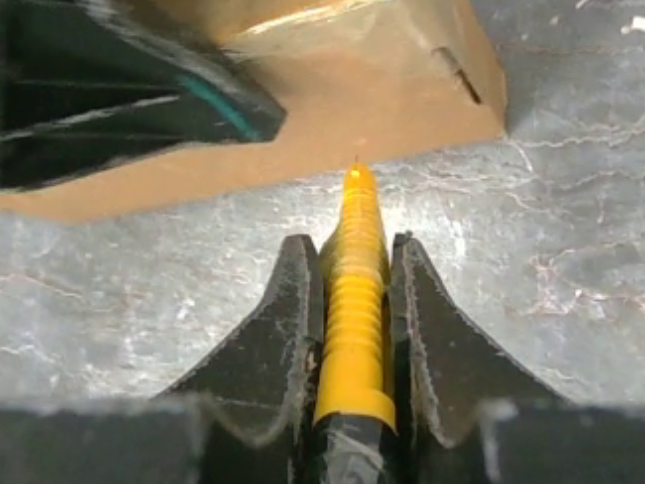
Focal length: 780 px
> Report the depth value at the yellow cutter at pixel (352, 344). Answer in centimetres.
~10.3 centimetres
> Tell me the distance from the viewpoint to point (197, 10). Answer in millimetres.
~195 millimetres
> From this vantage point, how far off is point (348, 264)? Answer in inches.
~5.0 inches
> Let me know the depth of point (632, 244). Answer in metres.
~0.276 metres
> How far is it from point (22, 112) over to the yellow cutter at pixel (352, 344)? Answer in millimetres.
~115 millimetres
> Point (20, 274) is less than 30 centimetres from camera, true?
No
